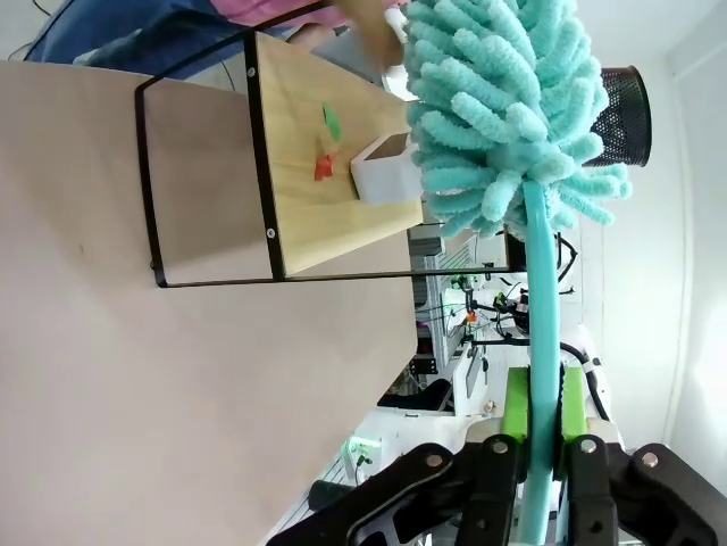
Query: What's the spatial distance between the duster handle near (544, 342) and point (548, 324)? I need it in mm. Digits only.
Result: 6
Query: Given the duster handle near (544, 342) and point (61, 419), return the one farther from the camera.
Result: point (61, 419)
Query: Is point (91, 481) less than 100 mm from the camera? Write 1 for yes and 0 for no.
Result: 0
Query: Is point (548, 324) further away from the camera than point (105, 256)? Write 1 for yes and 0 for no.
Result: 0
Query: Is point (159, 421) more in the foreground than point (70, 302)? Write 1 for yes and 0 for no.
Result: 0
